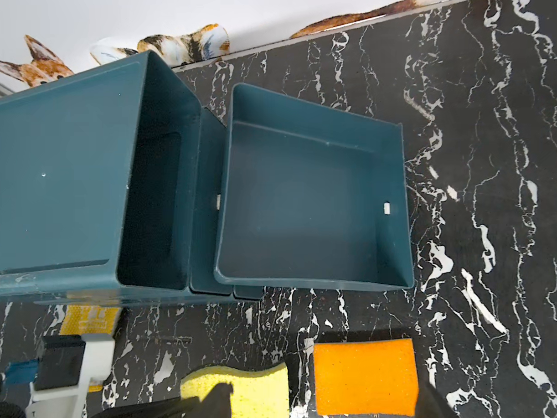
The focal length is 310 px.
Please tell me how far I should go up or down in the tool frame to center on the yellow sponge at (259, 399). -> Target offset 0.220 m down.
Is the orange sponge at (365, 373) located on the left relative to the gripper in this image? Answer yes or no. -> No
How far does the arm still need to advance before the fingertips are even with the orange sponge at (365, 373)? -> It's 0.174 m.
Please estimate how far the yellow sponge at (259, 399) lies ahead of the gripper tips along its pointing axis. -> Something like 0.156 m.
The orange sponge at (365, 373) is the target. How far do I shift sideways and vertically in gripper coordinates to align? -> Move the gripper 0.044 m to the right and 0.202 m down.
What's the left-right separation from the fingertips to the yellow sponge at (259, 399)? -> It comes to 0.072 m to the left.
